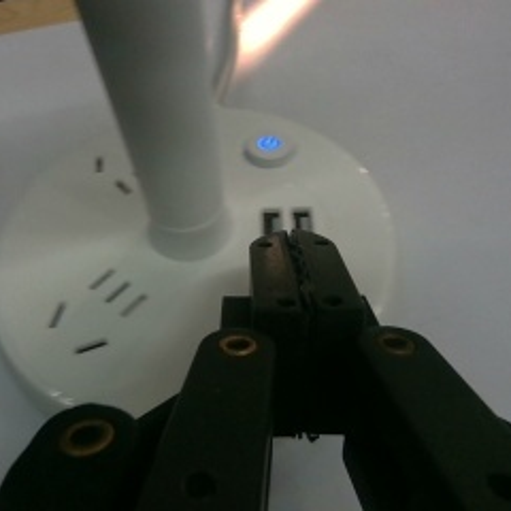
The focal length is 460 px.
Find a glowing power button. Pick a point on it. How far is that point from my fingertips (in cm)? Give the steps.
Where the fingertips would meet: at (284, 286), depth ≈ 11.4 cm
Glowing power button: at (269, 147), depth ≈ 14.9 cm
Forward = object depth - fingertip depth = 14.9 - 11.4 = 3.5 cm
Right of the fingertips ≈ -0.2 cm
Down from the fingertips ≈ -4.2 cm
Distance = sqrt(forward^2 + right^2 + down^2) = sqrt(3.5^2 + (-0.2)^2 + (-4.2)^2) = 5.5 cm
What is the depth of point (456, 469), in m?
0.048
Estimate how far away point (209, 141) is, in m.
0.104
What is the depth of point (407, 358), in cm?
6.8
